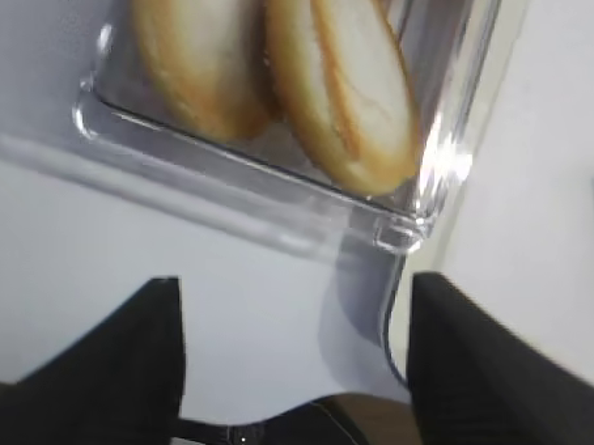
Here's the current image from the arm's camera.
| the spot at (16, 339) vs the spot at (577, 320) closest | The spot at (16, 339) |
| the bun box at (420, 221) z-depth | 0.242 m |
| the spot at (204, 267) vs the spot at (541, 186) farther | The spot at (541, 186) |
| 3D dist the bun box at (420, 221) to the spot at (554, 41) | 0.140 m |
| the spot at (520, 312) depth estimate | 0.309 m |
